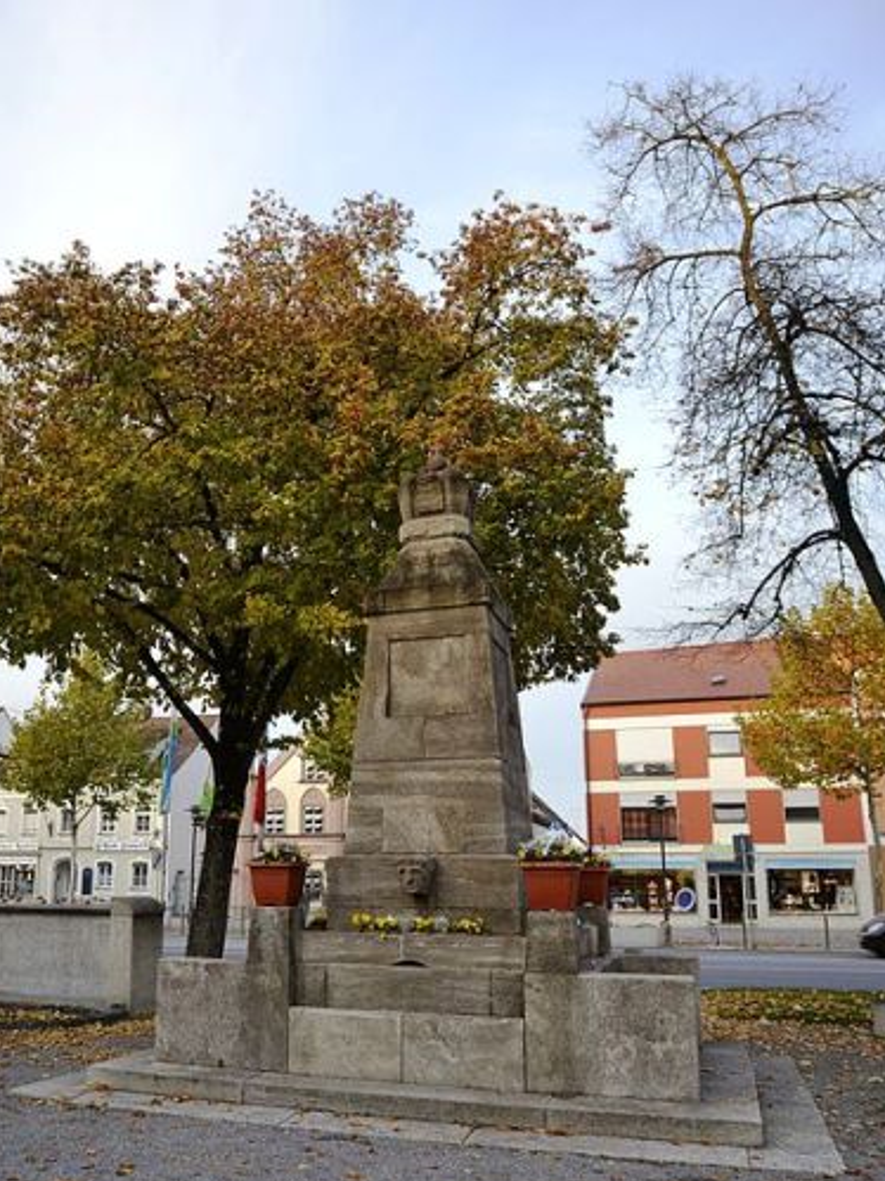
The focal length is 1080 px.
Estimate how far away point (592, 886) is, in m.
10.031
